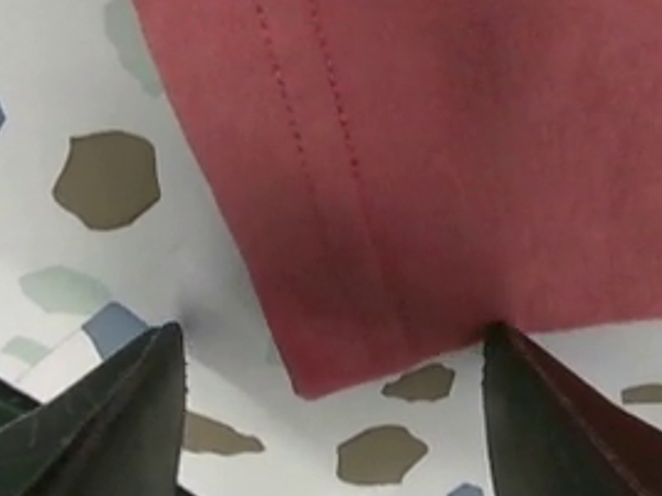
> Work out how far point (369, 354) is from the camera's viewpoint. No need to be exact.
about 153 mm
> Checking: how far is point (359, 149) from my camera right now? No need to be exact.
about 128 mm
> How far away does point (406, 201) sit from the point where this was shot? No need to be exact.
about 133 mm
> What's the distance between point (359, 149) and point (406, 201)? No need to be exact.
about 10 mm
